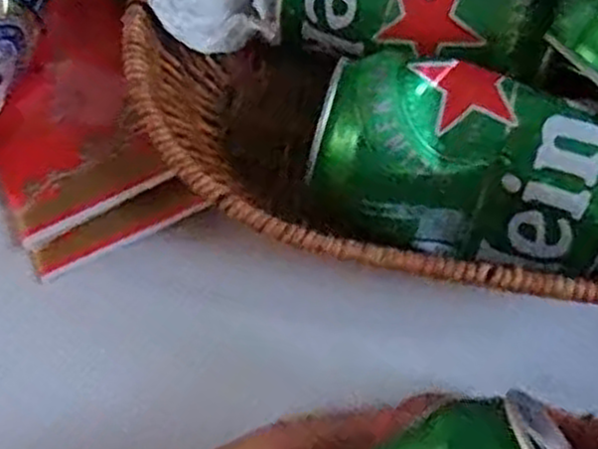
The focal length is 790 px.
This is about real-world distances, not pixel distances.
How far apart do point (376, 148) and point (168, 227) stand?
0.099 metres

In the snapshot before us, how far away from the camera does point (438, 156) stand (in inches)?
10.74

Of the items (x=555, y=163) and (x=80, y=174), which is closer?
(x=555, y=163)

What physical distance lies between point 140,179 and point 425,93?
0.121 m

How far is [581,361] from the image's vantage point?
307mm

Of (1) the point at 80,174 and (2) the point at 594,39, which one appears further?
(1) the point at 80,174

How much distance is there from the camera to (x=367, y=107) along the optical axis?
10.80 inches

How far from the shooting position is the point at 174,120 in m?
0.297

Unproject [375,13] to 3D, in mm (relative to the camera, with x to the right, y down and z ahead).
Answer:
(30, -82, 306)

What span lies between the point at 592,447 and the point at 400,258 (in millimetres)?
75

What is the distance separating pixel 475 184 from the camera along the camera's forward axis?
0.278 meters

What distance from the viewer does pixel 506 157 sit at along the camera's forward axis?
0.877ft

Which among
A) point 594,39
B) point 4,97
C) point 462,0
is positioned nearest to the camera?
point 594,39

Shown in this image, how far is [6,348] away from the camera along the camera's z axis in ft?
1.041

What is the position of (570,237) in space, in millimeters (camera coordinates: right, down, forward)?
(91, 4, 273)

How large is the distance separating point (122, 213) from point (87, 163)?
0.086ft

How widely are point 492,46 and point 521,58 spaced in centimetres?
1.1

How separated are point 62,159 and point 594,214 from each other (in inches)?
8.17

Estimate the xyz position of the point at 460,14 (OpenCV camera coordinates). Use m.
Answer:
(0.061, -0.079, 0.298)

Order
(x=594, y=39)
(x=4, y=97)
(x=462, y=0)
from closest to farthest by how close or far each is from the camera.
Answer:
1. (x=594, y=39)
2. (x=462, y=0)
3. (x=4, y=97)

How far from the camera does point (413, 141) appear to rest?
0.895ft

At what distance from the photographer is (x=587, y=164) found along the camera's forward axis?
0.858 feet

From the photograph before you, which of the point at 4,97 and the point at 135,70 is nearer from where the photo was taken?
the point at 135,70
